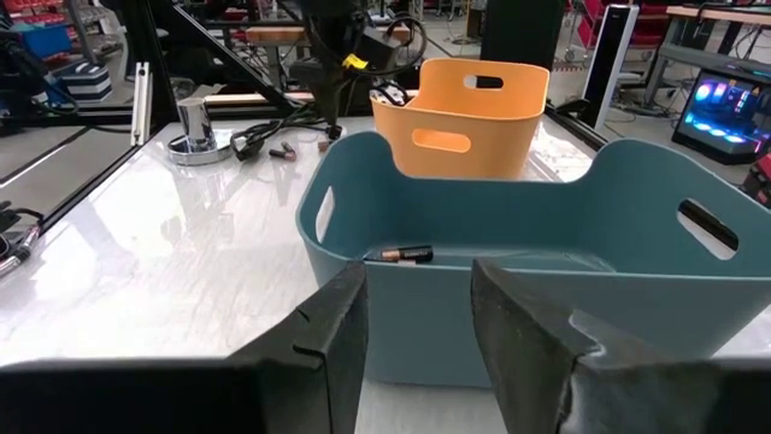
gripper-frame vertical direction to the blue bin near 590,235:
Down
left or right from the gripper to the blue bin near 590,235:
Right
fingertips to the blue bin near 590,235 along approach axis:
23.1 cm
